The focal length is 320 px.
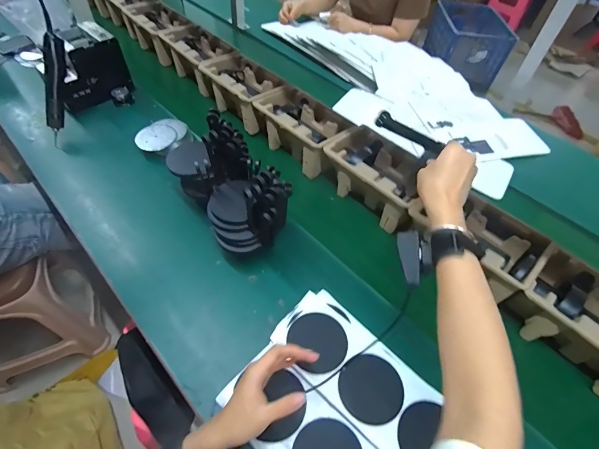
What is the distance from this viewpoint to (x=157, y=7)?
106.9cm

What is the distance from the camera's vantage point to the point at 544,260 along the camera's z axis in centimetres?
56.1

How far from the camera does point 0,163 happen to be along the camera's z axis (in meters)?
1.09

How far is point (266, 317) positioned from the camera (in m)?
0.55

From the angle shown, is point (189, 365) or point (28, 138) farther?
point (28, 138)

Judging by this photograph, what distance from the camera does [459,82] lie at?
1.08m

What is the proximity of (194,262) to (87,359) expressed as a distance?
88.2 cm

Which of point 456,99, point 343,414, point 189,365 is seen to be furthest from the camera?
point 456,99

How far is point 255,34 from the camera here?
1277 mm

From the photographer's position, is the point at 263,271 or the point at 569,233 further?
the point at 569,233

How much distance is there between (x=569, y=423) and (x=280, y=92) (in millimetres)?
882

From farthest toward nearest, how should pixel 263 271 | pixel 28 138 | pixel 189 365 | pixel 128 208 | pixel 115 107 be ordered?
pixel 115 107
pixel 28 138
pixel 128 208
pixel 263 271
pixel 189 365

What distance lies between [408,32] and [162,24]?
3.094 ft

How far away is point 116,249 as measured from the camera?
2.020 feet

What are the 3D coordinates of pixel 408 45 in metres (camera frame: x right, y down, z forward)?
(0.394, -0.647, 1.168)

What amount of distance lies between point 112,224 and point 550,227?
1339 mm

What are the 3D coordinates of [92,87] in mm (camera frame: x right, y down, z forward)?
(-545, -361, 848)

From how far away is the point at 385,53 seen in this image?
111.3 cm

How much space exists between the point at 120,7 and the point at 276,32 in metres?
0.54

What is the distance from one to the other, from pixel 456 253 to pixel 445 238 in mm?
22

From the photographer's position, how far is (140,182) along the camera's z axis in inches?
28.49

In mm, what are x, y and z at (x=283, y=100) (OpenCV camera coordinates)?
(-40, -315, 821)

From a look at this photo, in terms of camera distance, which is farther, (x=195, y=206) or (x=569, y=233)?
(x=569, y=233)
